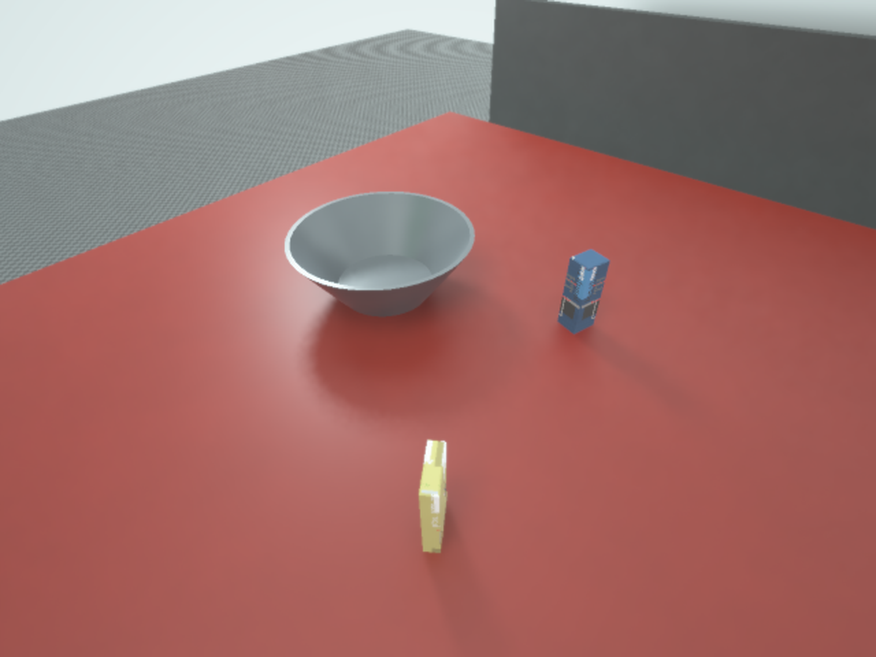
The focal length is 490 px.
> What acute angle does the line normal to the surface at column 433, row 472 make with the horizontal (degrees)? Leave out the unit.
89
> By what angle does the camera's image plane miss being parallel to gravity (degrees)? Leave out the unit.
41
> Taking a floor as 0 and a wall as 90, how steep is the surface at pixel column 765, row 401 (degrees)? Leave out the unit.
0
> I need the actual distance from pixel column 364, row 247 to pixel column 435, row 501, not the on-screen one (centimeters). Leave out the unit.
28.0
